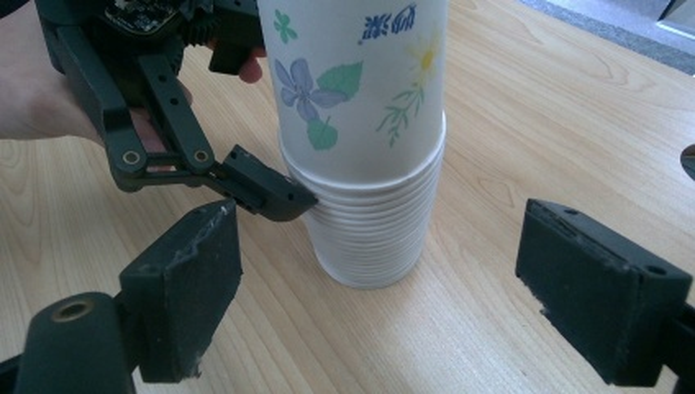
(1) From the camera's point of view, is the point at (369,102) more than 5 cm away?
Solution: Yes.
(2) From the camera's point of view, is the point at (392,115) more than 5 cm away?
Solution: Yes.
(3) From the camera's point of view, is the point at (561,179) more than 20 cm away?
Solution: Yes.
